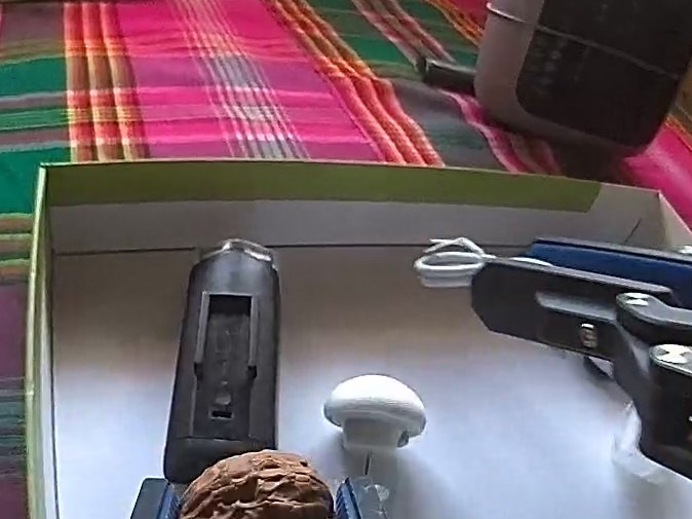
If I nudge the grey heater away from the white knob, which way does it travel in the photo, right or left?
Right
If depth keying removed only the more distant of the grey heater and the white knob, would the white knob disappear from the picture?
No
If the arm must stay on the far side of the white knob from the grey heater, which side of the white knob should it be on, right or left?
Left
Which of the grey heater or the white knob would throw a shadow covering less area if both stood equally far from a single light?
The white knob
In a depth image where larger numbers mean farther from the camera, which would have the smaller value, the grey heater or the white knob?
The white knob
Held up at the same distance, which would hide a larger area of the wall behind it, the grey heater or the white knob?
The grey heater
